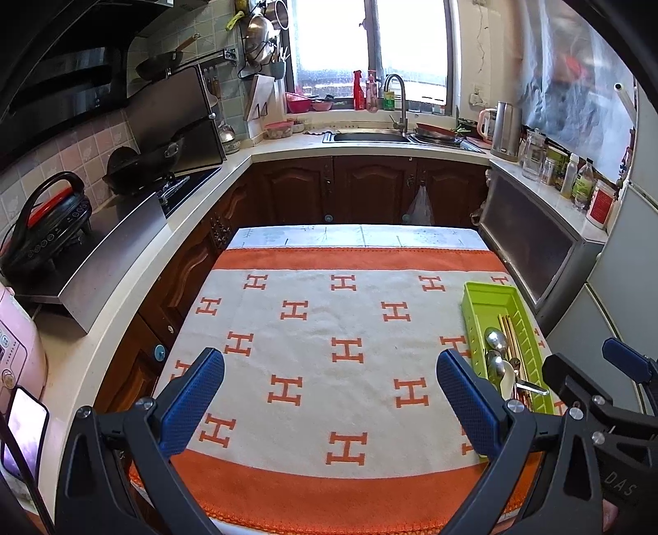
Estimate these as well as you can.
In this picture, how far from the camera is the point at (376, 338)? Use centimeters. Approximately 38.4 centimeters.
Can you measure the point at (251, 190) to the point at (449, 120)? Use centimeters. Somewhere around 127.8 centimeters.
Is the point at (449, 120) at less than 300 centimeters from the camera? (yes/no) yes
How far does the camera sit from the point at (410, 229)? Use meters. Its depth is about 0.621 meters.
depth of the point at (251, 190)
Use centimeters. 102.2 centimeters from the camera.
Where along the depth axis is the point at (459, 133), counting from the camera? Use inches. I'd say 41.4 inches.
